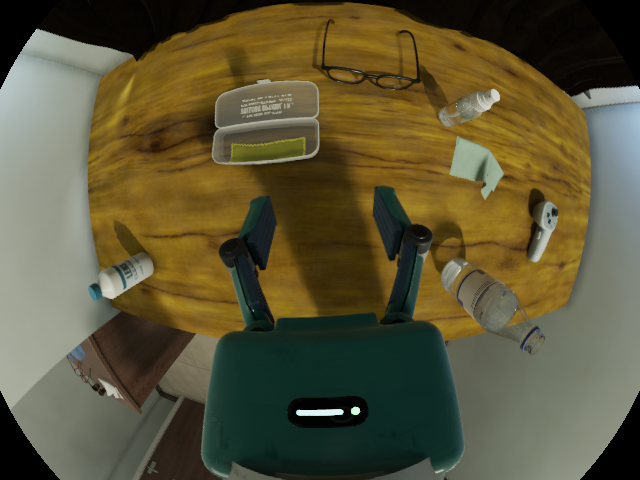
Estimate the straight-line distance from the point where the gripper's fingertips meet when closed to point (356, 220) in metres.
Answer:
0.18

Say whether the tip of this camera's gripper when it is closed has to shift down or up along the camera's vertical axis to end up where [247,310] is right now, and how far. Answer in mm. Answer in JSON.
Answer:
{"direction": "down", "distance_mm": 46}

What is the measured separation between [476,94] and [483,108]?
1.9 cm

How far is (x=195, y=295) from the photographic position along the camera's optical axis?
0.35m

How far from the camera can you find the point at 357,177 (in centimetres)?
29.4

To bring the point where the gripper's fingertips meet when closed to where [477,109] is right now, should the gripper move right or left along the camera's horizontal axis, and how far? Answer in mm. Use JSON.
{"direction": "right", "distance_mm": 193}

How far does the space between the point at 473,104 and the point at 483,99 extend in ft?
0.06

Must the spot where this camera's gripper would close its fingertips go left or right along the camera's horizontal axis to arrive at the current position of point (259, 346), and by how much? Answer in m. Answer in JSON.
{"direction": "left", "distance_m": 0.019}

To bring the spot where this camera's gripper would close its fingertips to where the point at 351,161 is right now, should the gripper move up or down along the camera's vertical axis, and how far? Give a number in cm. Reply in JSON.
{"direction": "up", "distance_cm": 9.5}

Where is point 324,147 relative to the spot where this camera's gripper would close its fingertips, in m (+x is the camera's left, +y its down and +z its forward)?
(-0.004, -0.115, 0.149)

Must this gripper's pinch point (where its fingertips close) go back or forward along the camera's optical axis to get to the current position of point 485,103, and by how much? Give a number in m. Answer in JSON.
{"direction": "forward", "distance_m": 0.025}

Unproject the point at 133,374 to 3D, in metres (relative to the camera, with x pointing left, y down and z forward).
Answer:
(0.728, 0.525, 0.482)

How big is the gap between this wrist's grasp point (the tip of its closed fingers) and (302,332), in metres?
0.09

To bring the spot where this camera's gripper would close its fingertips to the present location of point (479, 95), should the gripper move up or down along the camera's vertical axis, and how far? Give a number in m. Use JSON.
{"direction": "up", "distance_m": 0.155}

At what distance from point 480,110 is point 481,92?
24 mm

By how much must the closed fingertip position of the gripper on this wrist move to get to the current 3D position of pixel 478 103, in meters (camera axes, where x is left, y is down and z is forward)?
(-0.187, -0.146, 0.032)

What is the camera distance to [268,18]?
0.22 m

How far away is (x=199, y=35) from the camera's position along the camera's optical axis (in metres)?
0.23

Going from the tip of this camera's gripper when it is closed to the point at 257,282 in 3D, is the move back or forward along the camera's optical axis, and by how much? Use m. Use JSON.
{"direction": "back", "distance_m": 0.033}

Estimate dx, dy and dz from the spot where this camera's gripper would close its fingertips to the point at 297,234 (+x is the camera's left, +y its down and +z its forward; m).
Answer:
(0.036, 0.009, 0.182)
